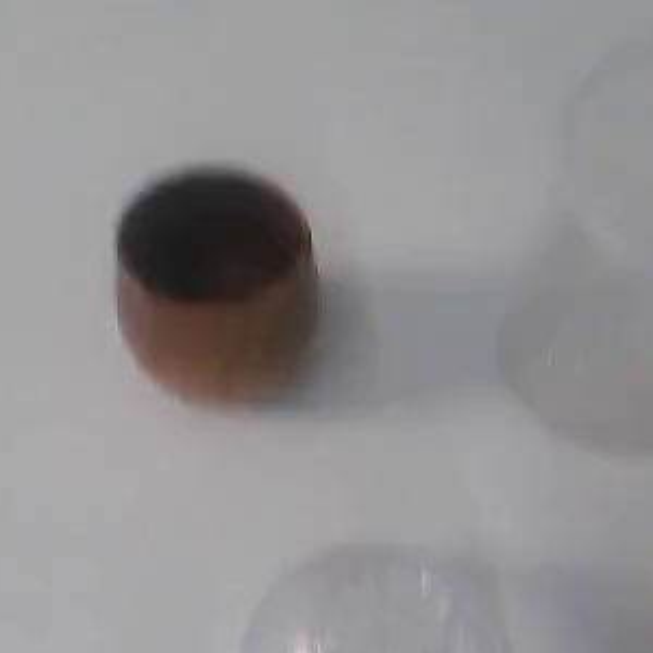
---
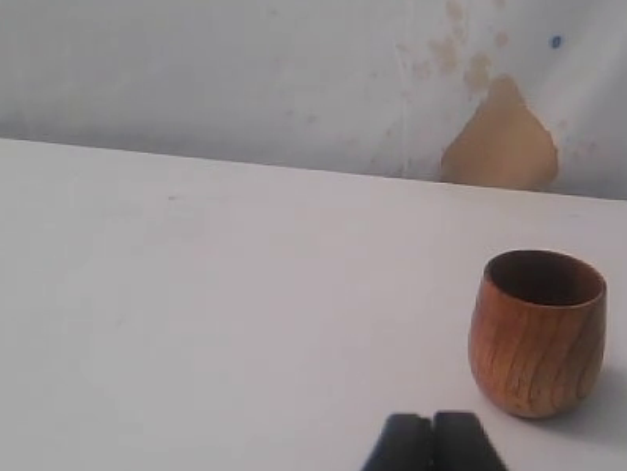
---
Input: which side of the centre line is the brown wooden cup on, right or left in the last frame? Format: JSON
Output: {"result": "right"}
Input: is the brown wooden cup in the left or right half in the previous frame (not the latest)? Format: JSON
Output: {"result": "left"}
